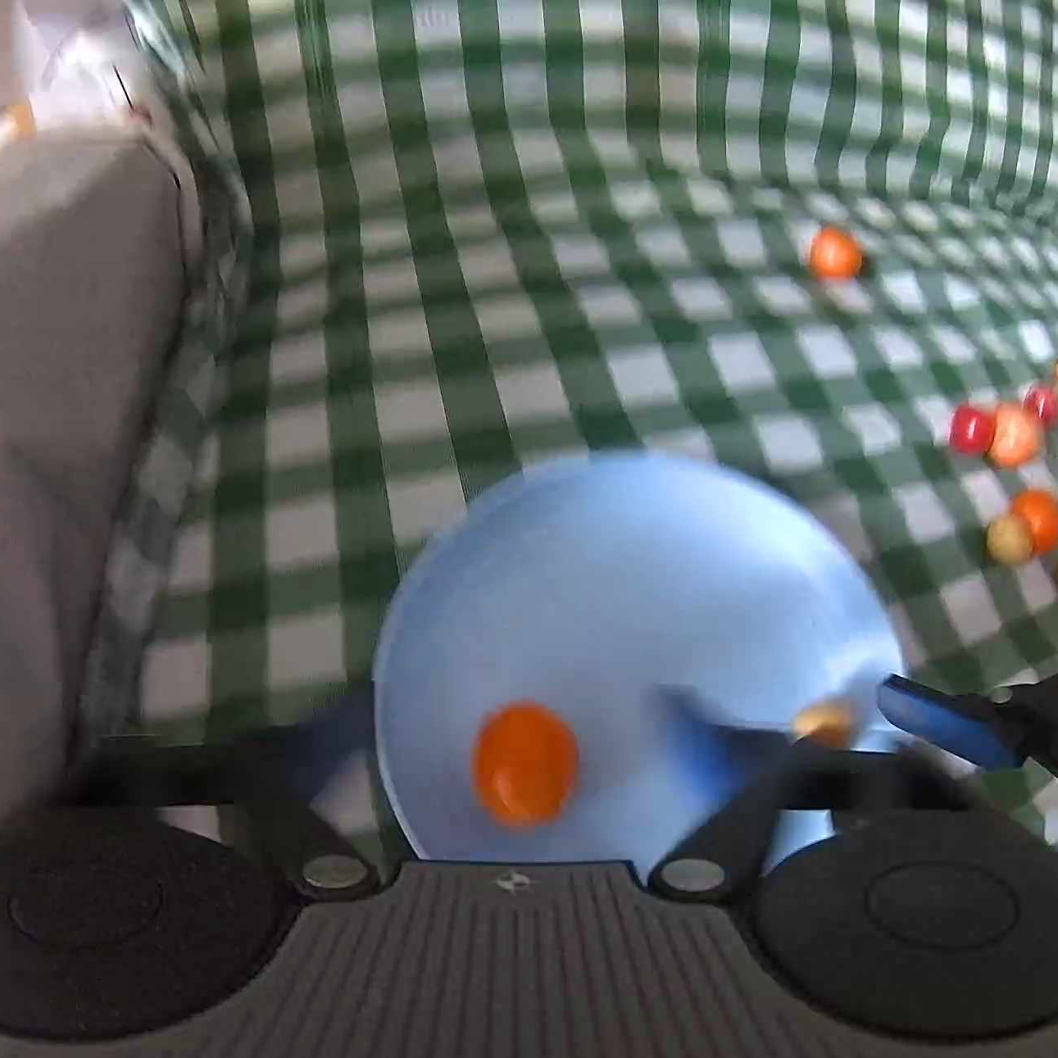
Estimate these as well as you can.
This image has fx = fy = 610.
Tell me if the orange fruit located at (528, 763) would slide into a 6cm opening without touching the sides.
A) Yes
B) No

A

